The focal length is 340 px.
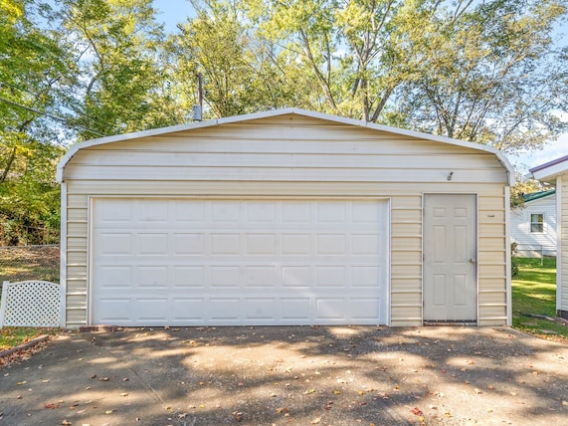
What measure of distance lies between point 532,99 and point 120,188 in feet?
43.7

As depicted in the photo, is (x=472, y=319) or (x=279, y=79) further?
(x=279, y=79)

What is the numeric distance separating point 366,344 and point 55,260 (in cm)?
1022

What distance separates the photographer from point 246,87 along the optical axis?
1539 centimetres

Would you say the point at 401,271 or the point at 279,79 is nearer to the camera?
the point at 401,271

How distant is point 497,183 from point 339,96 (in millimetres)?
13531

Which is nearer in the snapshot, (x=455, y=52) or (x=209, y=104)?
(x=455, y=52)

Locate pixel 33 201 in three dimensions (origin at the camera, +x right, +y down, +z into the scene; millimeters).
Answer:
(-7925, -363, 10941)

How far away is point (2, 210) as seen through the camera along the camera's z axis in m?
12.7

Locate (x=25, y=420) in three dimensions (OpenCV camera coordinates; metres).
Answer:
(-2.18, 1.75, 2.91)

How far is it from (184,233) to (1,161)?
8.85 meters

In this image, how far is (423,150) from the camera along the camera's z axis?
5.52 m

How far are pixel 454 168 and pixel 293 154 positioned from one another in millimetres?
2603

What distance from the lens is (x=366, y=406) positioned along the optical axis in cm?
306

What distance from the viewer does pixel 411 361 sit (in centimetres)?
408

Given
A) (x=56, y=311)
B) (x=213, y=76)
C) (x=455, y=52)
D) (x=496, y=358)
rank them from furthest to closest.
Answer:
(x=213, y=76), (x=455, y=52), (x=56, y=311), (x=496, y=358)

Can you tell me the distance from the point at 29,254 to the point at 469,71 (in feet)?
50.2

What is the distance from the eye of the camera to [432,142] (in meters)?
5.52

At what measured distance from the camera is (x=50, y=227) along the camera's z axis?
13.3m

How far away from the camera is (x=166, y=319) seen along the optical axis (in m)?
5.48

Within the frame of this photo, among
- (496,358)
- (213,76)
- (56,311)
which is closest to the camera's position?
(496,358)

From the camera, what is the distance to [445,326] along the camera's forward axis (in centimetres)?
547

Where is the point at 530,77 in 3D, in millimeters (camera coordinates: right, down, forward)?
(8328, -4585, 11509)
